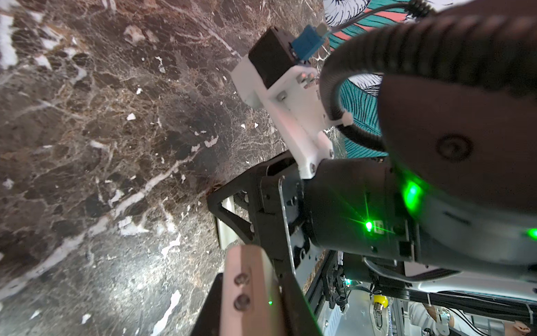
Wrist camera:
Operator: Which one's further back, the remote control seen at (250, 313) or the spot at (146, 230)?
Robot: The spot at (146, 230) lies farther out.
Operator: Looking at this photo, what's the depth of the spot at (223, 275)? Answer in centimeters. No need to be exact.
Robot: The spot at (223, 275) sits about 8 cm away.
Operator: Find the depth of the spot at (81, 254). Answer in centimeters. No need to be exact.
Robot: It's about 13 cm away.
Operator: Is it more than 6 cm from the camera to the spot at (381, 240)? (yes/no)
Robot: yes
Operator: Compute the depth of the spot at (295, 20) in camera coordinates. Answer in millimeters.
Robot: Close to 446 mm.
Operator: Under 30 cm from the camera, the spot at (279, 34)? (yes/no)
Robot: yes
